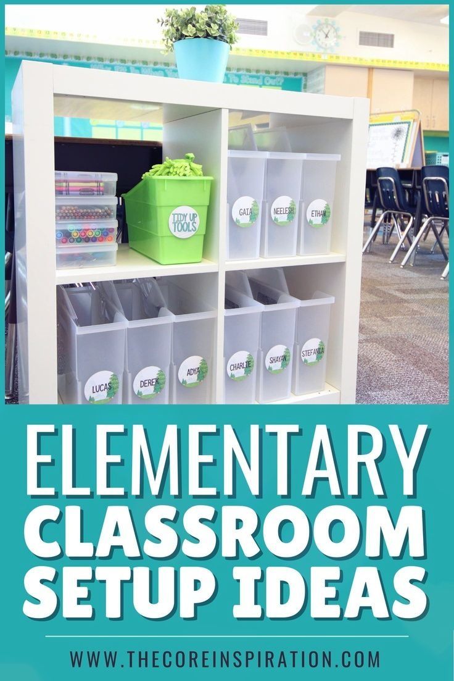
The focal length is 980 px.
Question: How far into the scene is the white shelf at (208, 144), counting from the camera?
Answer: about 2.19 metres

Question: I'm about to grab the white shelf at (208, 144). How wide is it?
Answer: about 0.77 metres

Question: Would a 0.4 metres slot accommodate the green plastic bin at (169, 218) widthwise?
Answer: yes

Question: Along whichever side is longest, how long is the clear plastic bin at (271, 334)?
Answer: about 0.32 metres

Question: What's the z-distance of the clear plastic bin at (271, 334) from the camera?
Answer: about 2.36 metres

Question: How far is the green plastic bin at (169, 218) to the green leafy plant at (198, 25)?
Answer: about 0.45 metres

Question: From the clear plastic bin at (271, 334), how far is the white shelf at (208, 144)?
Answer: about 0.48 metres

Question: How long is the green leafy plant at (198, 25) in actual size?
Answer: about 0.17 metres

